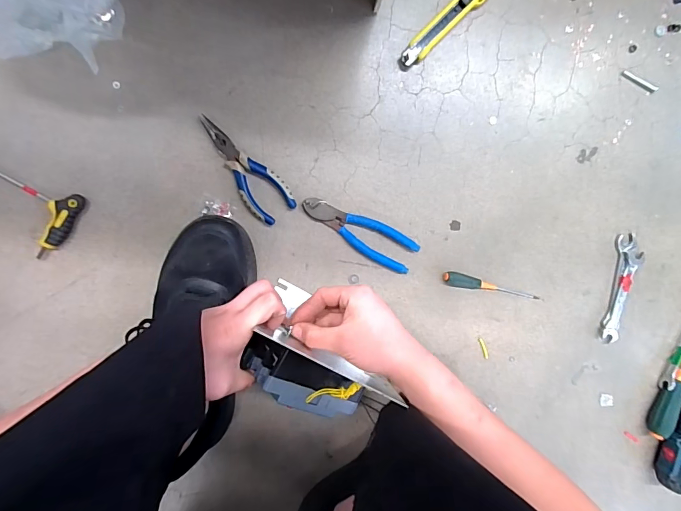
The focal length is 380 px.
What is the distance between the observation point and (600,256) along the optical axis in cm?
54.7

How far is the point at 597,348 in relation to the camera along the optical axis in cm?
56.1

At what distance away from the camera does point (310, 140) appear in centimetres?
50.3

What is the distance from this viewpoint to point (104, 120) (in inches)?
19.08

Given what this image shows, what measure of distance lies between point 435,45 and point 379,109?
0.11 m

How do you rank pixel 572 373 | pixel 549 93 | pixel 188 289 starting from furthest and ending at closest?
pixel 572 373
pixel 549 93
pixel 188 289

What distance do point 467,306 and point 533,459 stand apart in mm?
227

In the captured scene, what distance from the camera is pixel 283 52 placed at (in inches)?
19.18

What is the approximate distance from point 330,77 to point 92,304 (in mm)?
425

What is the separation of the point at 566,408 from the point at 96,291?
68.4 centimetres

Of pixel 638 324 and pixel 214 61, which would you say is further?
pixel 638 324

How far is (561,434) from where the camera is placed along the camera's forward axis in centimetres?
58.1

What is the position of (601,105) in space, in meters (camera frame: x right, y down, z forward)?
(0.378, -0.217, 0.519)

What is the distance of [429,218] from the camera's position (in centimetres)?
52.7

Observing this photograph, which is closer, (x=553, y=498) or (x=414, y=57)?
(x=553, y=498)

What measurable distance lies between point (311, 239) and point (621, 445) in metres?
0.58

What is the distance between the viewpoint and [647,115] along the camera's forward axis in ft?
1.71

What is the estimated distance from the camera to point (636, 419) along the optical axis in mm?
577

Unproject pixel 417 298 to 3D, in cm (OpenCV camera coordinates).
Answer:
(11.0, 6.0, 53.9)

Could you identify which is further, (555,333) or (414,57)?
(555,333)

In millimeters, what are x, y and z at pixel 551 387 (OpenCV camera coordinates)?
(320, 199, 570)

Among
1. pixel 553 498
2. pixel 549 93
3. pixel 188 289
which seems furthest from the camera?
pixel 549 93

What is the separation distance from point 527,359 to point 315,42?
21.10 inches
